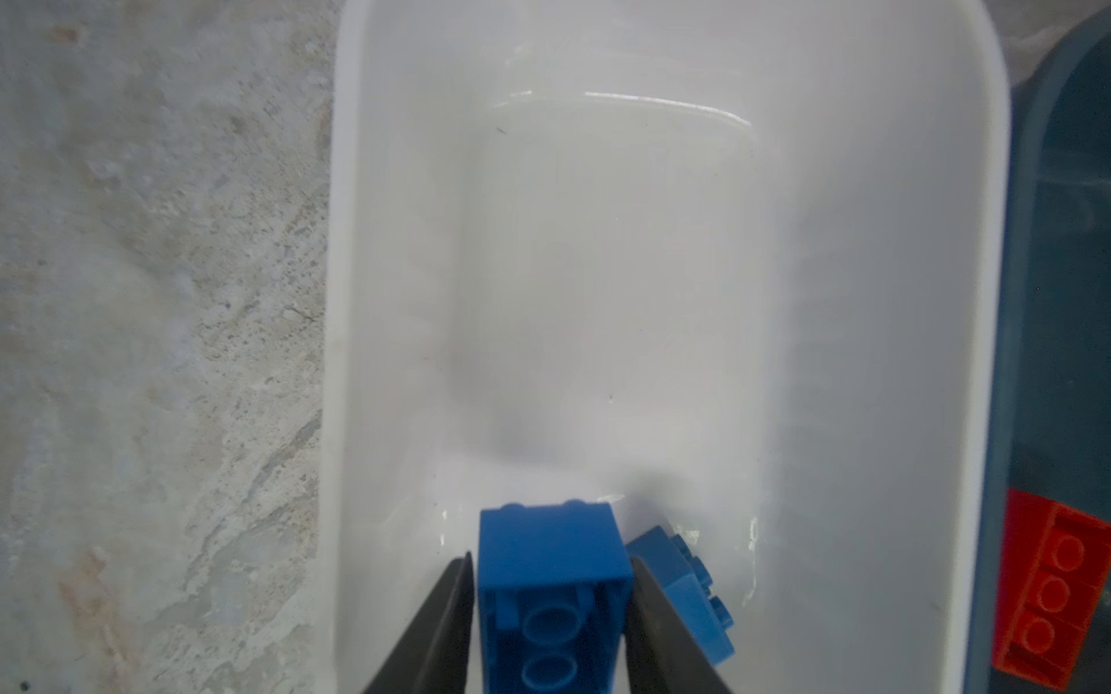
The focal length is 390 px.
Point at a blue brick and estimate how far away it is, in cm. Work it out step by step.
Pixel: (556, 576)
Endpoints: (478, 597), (628, 597)
Size in the image = 628 - 478 = 150 px
Real size ≈ 3.0 cm
Distance from the camera = focal length · real size / size in the image = 390 · 3.0 / 150 = 7.8 cm
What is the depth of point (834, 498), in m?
0.134
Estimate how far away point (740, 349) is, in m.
0.158
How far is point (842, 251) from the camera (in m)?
0.136
